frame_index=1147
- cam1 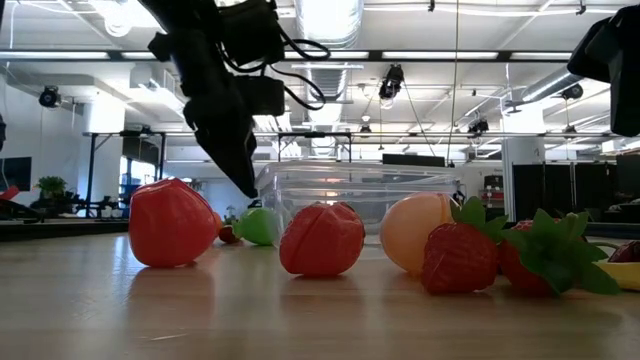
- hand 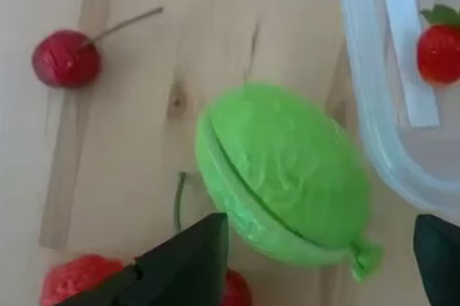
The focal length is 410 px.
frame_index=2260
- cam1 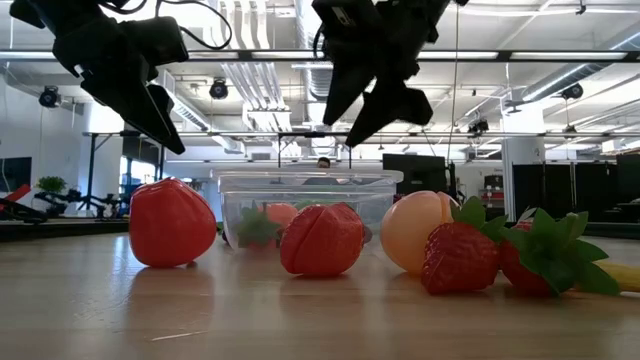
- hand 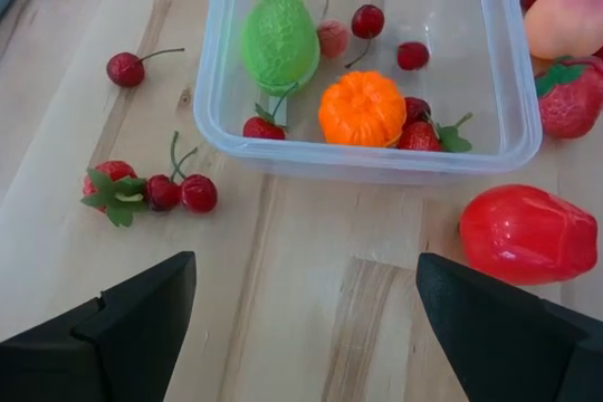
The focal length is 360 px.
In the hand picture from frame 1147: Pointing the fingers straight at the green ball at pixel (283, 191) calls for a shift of 0.011 meters to the left and 0.005 meters up.
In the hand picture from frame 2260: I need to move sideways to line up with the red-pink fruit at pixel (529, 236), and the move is 0.115 meters to the right.
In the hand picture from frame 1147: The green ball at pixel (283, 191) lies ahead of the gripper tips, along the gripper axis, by 0.014 meters.
